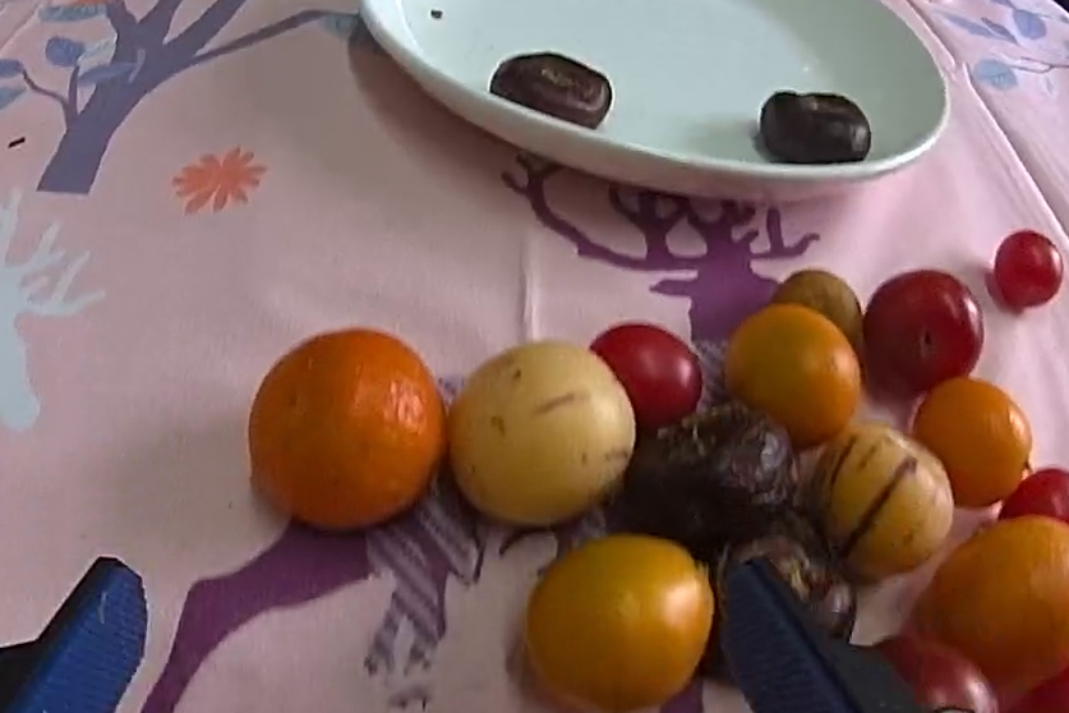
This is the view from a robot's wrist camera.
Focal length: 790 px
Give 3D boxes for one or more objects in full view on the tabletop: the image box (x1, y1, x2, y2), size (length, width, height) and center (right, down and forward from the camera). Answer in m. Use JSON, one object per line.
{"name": "yellow striped fruit", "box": [808, 423, 954, 581], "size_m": [0.036, 0.024, 0.036], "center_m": [0.081, 0.039, 0.176]}
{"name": "orange citrus fruit", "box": [249, 330, 446, 532], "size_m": [0.040, 0.035, 0.037], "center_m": [-0.041, 0.021, 0.171]}

